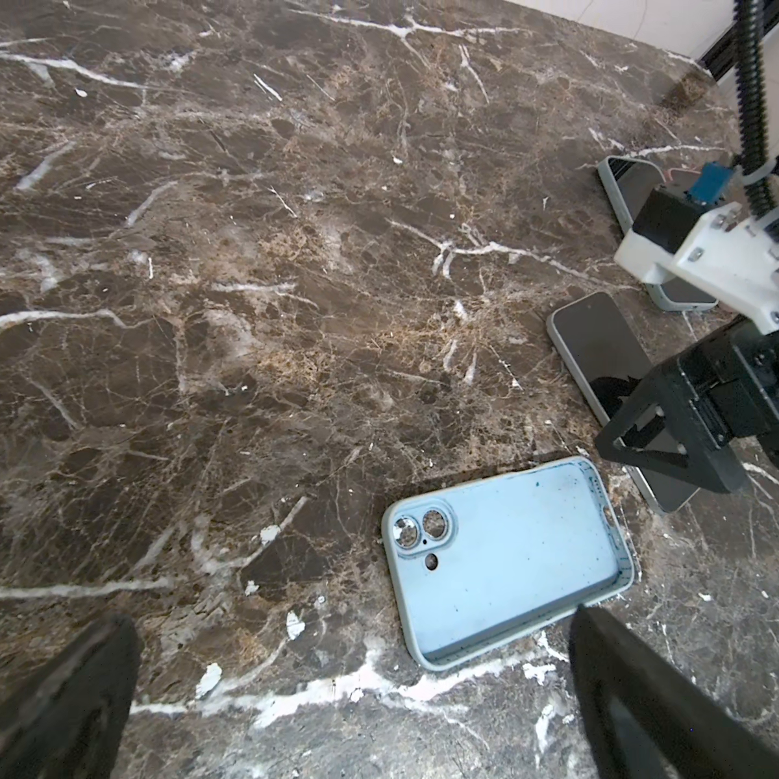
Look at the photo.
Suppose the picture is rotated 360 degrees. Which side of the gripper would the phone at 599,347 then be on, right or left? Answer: right
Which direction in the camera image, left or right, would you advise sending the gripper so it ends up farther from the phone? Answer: left
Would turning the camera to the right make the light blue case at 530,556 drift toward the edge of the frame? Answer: no
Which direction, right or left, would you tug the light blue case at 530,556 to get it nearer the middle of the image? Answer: left
